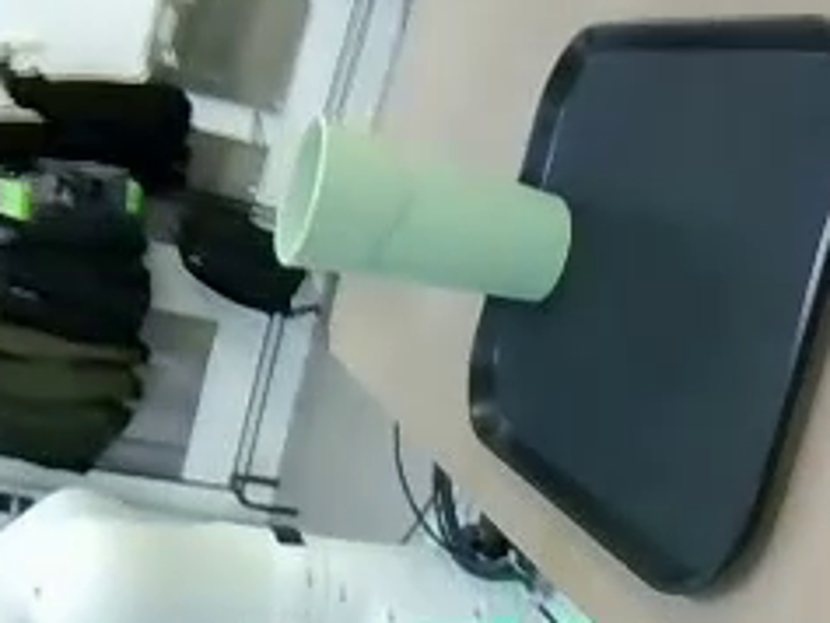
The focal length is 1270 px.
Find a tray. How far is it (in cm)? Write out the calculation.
Pixel: (698, 145)
Opposite edges: (591, 533), (737, 22)
Apparent span = sqrt((737 - 591)^2 + (533 - 22)^2) = 531 px
Real span: about 26.3 cm
Distance = focal length * real span / apparent span = 1270 * 26.3 / 531 = 62.9 cm
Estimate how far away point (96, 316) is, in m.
3.97
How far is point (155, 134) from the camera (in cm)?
391.4
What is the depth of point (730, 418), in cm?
56.3
